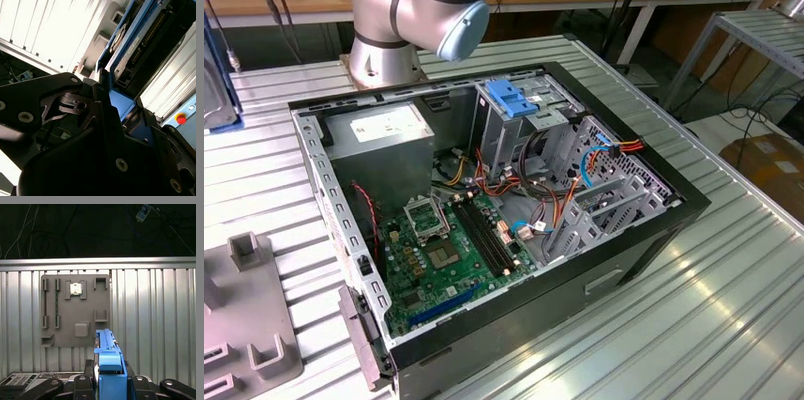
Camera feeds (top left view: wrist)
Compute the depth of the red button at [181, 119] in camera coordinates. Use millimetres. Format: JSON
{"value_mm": 520}

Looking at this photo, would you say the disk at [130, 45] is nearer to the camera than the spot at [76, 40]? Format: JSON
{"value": true}

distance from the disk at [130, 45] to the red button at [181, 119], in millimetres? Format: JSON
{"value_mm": 468}

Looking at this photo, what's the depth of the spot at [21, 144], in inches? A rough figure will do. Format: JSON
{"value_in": 3}

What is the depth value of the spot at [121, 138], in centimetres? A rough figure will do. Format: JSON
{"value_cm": 8}

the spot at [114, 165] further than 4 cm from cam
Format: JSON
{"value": true}

